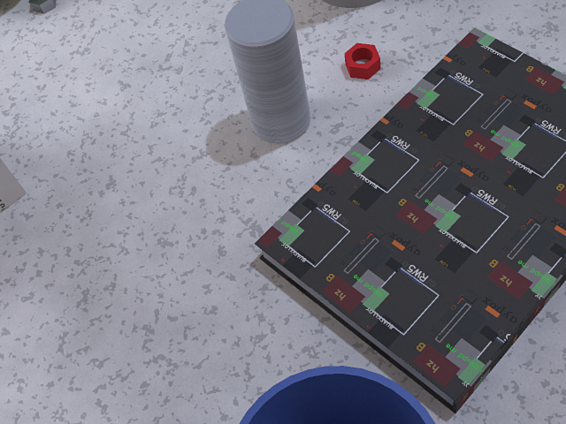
Can you tell how far the cylinder located at (269, 68) is from the camera in inches? Return JSON.
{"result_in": 16}

Which object lies further away from the lens, the nut located at (363, 54) or the book located at (441, 219)? Return JSON.
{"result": "nut"}

depth of the spot at pixel (439, 125)
Report lengths in inches. Return JSON.
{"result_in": 17}

Next: the spot at pixel (546, 342) or the spot at pixel (49, 218), which is closer to the camera? Return JSON.
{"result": "spot at pixel (546, 342)"}

